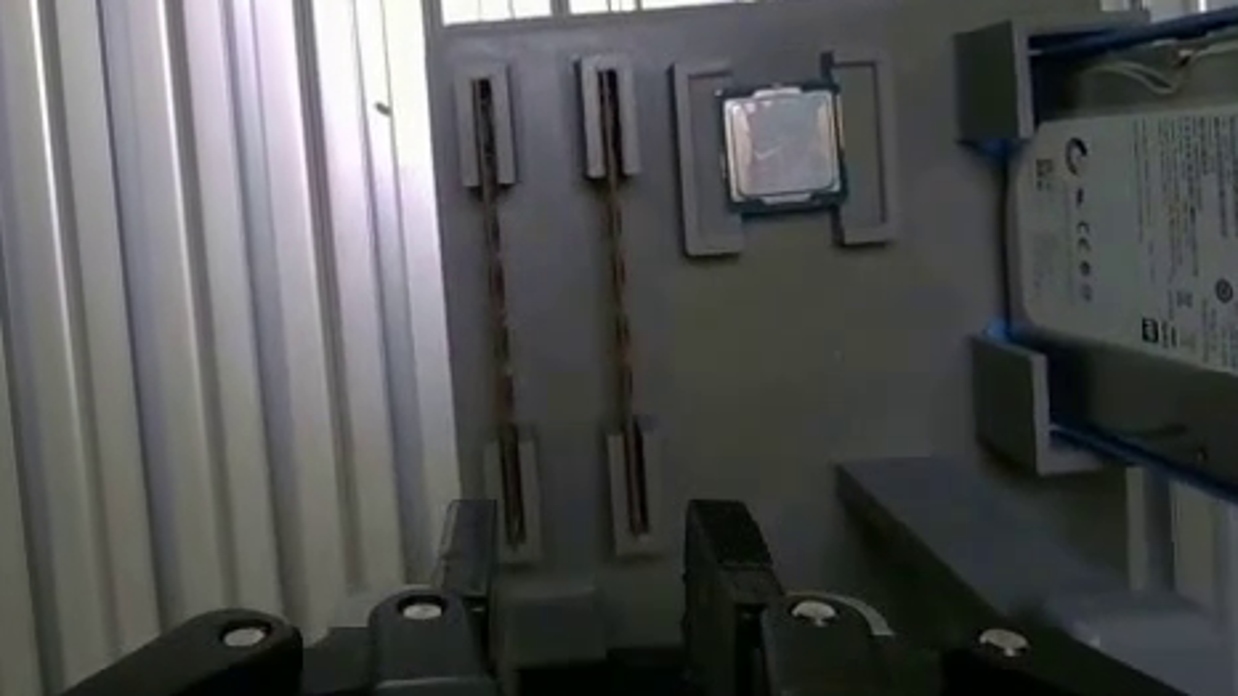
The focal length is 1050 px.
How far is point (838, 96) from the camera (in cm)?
31.0
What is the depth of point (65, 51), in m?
0.325
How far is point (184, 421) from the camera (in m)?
0.330
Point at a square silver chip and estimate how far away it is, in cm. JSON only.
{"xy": [779, 128], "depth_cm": 30.8}
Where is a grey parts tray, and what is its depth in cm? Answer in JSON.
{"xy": [798, 346], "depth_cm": 32.2}
